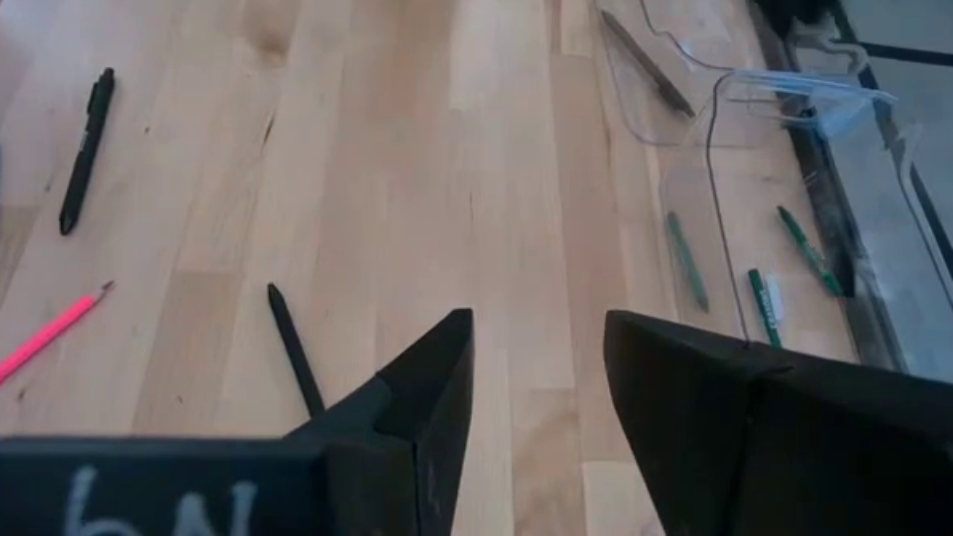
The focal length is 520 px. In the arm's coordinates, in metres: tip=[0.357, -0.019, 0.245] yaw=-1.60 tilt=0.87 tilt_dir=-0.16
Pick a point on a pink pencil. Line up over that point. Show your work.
Pink pencil: at (18, 356)
Going straight down, the gripper lands at: (446, 469)
Offset right in the image ≈ -0.266 m
Offset up in the image ≈ 0.057 m
Image right, in the arm's axes = (cos(yaw), sin(yaw)) = (cos(-1.60), sin(-1.60)) = (-0.029, -1.000)
Image up, in the arm's axes = (-sin(yaw), cos(yaw)) = (1.000, -0.029)
Move = offset right × image right + offset up × image up = -0.266 × (-0.029, -1.000) + 0.057 × (1.000, -0.029) = (0.065, 0.264) m
New position = tip + move = (0.357, -0.019) + (0.065, 0.264) = (0.422, 0.245) m
Distance to move = √(0.065² + 0.264²) = 0.272 m
Lined up before moving (within 0.02 m)? 0.272 ≥ 0.02, so no
